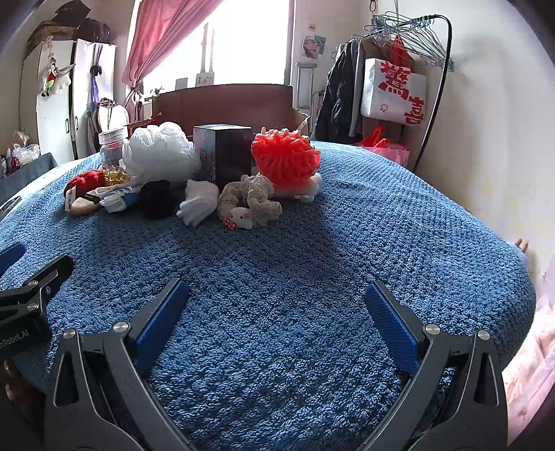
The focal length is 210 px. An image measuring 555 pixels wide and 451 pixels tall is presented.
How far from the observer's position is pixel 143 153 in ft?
0.543

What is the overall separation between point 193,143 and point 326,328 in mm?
220

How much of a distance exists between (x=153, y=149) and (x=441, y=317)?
0.819ft

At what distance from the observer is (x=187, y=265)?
119 mm

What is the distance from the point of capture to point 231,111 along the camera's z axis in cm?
48.2

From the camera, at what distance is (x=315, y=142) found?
49.7 cm

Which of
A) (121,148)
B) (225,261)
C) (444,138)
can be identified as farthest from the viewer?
(444,138)

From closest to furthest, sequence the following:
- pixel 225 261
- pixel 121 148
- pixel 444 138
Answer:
1. pixel 225 261
2. pixel 121 148
3. pixel 444 138

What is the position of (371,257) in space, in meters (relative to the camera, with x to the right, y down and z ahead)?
(0.064, 0.024, 0.133)

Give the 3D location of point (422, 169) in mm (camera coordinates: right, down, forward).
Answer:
(773, -274, 914)

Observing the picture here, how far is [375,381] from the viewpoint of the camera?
0.061 m

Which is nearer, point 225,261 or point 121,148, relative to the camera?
point 225,261

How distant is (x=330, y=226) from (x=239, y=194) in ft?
0.252

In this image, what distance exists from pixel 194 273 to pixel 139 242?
5.8 centimetres

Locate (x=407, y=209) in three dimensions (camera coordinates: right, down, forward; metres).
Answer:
(0.139, -0.013, 0.197)

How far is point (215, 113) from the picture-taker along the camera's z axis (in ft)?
1.579

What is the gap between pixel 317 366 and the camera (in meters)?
0.070

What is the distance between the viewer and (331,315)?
0.308 ft

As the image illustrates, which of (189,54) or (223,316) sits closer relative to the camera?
(223,316)

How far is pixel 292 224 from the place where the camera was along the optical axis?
0.164m

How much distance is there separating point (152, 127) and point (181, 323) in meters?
0.193

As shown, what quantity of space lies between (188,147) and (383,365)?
0.229 meters

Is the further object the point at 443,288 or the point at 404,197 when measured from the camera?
the point at 404,197

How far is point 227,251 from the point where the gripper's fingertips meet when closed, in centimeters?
3.7

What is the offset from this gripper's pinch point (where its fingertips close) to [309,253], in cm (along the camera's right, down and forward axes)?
(2.0, -1.6, 0.6)

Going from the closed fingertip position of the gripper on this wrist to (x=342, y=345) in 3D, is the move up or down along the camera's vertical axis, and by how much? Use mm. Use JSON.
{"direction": "down", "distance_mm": 17}

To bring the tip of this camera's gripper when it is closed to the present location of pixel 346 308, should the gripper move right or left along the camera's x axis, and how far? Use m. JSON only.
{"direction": "right", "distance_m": 0.034}
